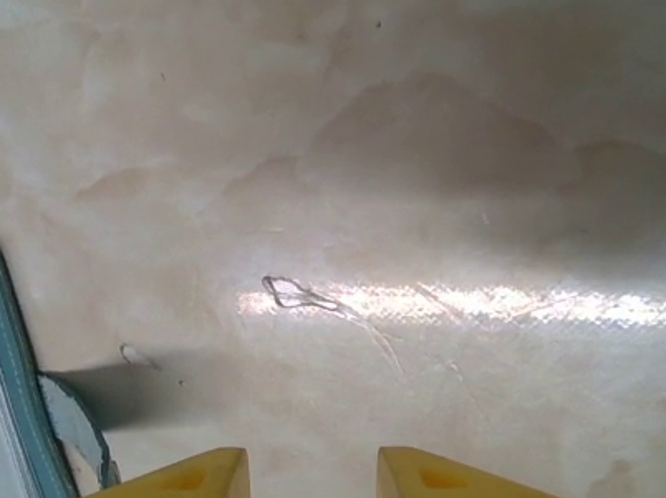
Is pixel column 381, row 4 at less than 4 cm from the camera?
no
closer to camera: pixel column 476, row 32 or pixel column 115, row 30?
pixel column 476, row 32
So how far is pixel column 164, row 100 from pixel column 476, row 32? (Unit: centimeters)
6.4
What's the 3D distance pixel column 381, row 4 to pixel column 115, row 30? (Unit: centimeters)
5.7
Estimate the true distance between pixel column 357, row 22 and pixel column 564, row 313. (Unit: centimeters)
6.5
